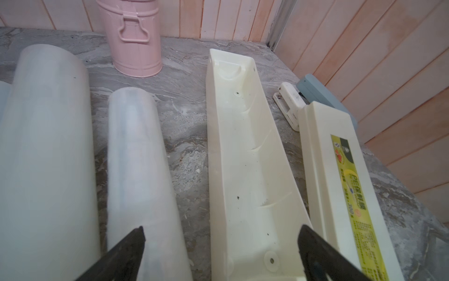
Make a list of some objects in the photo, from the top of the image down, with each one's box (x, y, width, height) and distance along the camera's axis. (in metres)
- pink metal bucket: [96, 0, 66, 77]; 0.237 m
- white plastic tray: [206, 49, 105, 232]; 0.202 m
- white stapler: [273, 82, 33, 49]; 0.315 m

